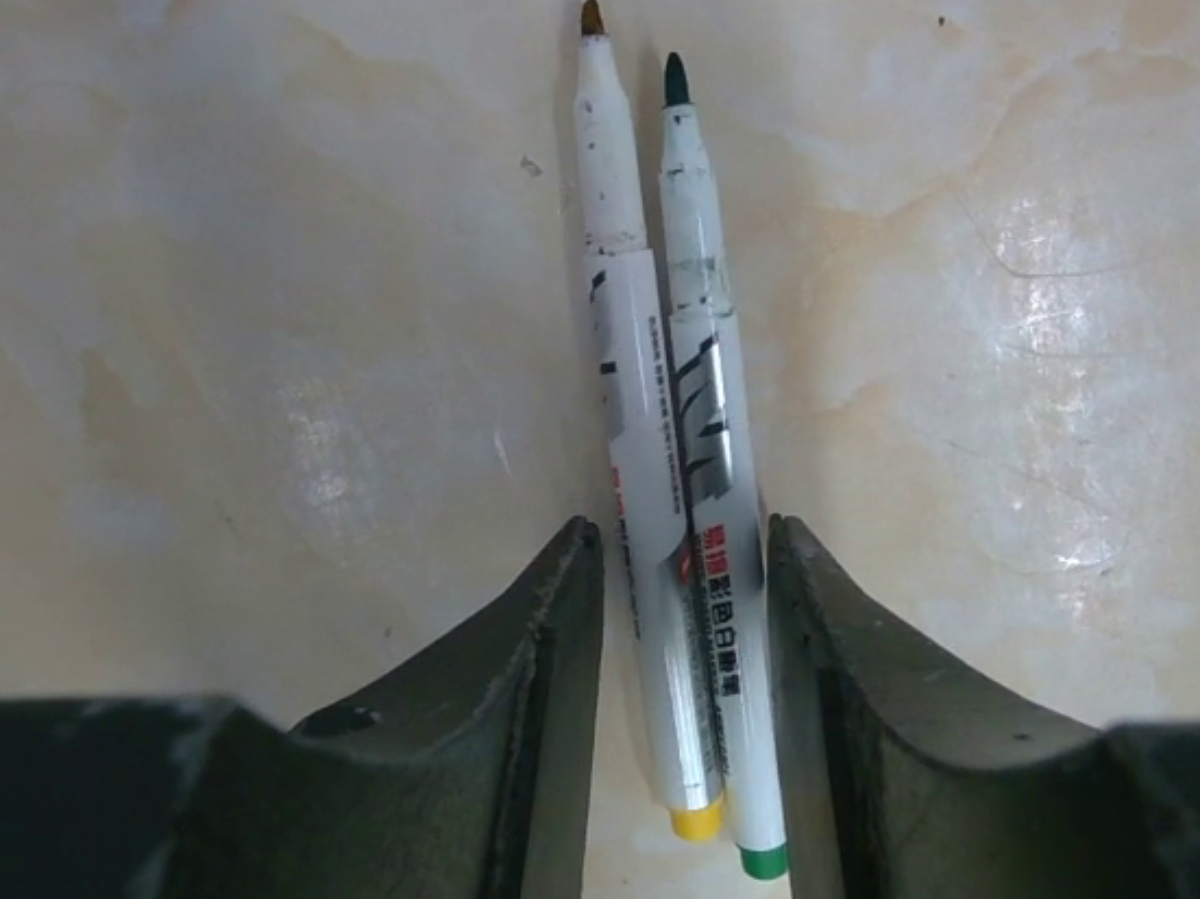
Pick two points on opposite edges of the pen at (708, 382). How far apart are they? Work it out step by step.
Physical span ≈ 13.2 cm
Edges: (670, 58), (768, 877)
Span in the image = √((768 − 670)² + (877 − 58)²) = 825 px
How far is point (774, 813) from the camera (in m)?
0.151
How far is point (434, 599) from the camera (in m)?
0.153
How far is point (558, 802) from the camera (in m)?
0.097
